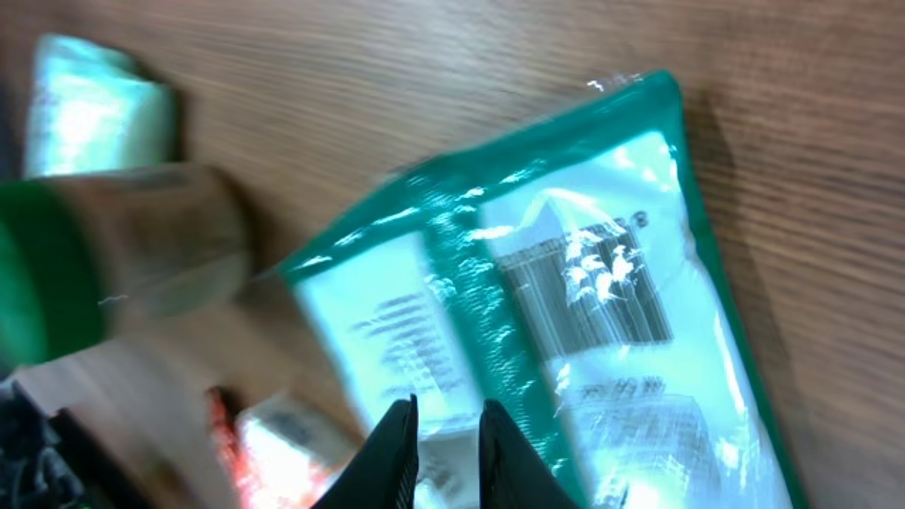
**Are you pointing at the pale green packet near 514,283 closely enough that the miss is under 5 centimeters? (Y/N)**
Y

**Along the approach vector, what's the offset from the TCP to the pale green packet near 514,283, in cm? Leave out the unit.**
3.0

